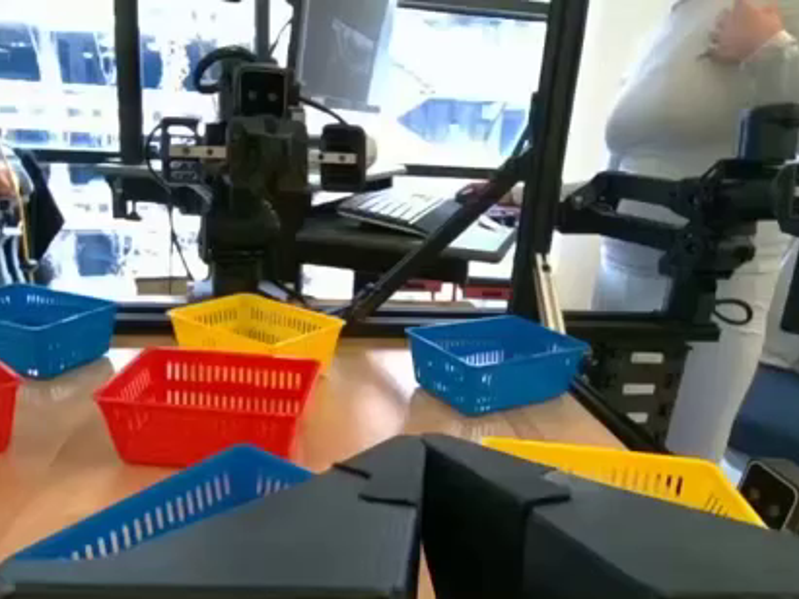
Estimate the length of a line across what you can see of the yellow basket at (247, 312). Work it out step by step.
Real span ~ 17.5 cm
Edge pixels: (170, 312), (336, 340)
Apparent span = sqrt((336 - 170)**2 + (340 - 312)**2) = 168 px
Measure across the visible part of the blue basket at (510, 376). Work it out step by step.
Real span ~ 17.1 cm
Edge pixels: (416, 376), (587, 352)
Apparent span = sqrt((587 - 416)**2 + (376 - 352)**2) = 173 px
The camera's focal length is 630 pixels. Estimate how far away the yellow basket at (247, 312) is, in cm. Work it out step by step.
Depth = focal length * real span / apparent span = 630 * 17.5 / 168 = 65.6 cm
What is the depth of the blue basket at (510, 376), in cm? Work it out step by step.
Depth = focal length * real span / apparent span = 630 * 17.1 / 173 = 62.3 cm
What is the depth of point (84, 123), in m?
2.470
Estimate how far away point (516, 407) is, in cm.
60.6
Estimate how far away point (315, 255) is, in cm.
101.2
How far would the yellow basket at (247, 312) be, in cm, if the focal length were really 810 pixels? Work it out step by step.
Depth = focal length * real span / apparent span = 810 * 17.5 / 168 = 84.4 cm
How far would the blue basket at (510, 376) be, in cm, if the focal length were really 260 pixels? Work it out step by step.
Depth = focal length * real span / apparent span = 260 * 17.1 / 173 = 25.7 cm
